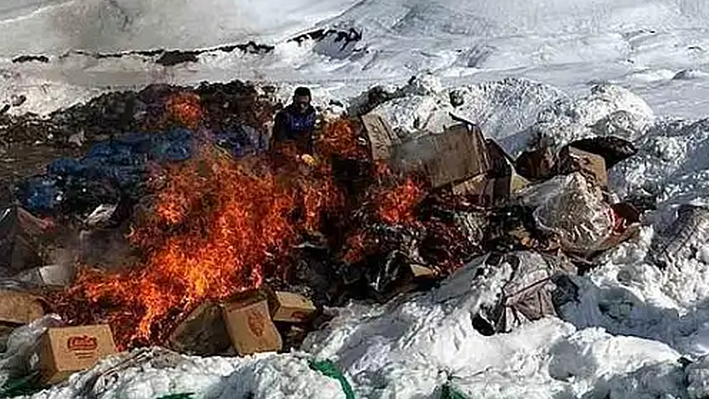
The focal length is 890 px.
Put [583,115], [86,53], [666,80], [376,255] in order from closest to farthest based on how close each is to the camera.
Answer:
1. [376,255]
2. [583,115]
3. [666,80]
4. [86,53]

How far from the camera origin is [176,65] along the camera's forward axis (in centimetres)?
2067

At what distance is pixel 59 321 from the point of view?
5769 mm

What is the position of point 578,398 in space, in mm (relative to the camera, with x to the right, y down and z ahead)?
(930, 821, 3688)

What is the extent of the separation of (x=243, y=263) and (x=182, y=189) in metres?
1.03

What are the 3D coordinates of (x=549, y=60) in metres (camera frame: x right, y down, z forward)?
(4.04, -2.87, 18.00)

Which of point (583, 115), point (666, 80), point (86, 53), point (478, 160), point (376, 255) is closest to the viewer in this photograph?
point (376, 255)

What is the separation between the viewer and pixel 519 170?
7495mm

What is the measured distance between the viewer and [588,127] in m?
8.17

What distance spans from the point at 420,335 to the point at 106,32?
27.5 meters

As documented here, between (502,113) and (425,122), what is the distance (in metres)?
1.38

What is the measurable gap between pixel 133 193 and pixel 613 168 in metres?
4.03

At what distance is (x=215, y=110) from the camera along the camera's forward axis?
13585 millimetres

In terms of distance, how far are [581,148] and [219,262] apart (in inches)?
129

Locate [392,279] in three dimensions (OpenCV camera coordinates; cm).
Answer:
(25, 49, 560)

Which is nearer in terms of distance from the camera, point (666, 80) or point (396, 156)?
point (396, 156)

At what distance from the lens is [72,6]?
32151mm

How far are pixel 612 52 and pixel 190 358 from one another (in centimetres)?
1562

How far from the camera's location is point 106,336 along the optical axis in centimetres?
502

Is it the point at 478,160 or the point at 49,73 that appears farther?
the point at 49,73

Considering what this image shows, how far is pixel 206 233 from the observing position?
6.42 meters

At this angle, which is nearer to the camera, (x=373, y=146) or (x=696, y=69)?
(x=373, y=146)

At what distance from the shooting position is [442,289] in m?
5.27
